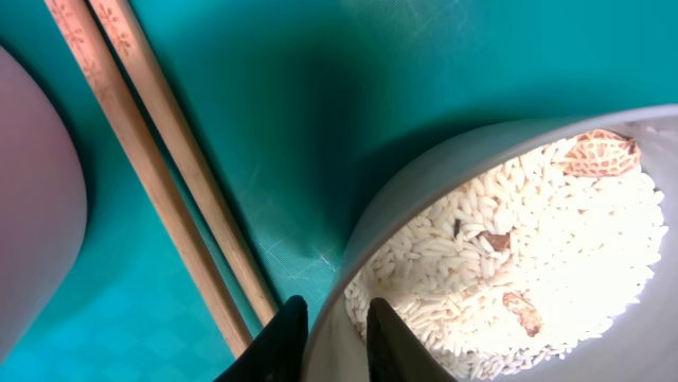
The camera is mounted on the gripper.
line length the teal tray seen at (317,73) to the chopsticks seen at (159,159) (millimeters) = 52
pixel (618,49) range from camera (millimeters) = 94
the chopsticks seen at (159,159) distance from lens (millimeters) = 99
